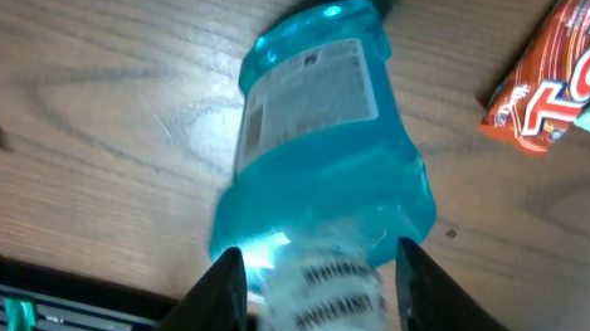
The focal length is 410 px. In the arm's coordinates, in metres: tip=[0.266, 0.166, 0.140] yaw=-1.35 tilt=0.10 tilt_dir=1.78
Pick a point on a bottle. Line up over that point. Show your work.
Bottle: pixel (318, 117)
Spot straight below the gripper: (316, 217)
Error right in the image: about -0.003 m
Error up in the image: about 0.015 m
Image right, in the arm's axes = (cos(yaw), sin(yaw)) = (cos(-1.35), sin(-1.35)) = (0.219, -0.976)
Image up, in the arm's axes = (-sin(yaw), cos(yaw)) = (0.976, 0.219)
Move = error right * image right + error up * image up = -0.003 * (0.219, -0.976) + 0.015 * (0.976, 0.219) = (0.014, 0.006) m
Target = tip + move = (0.266, 0.166) + (0.014, 0.006) = (0.280, 0.172) m
Length of the move = sqrt(0.014^2 + 0.006^2) = 0.015 m
Lined up to begin with (within 0.02 m)? 0.015 < 0.02, so yes
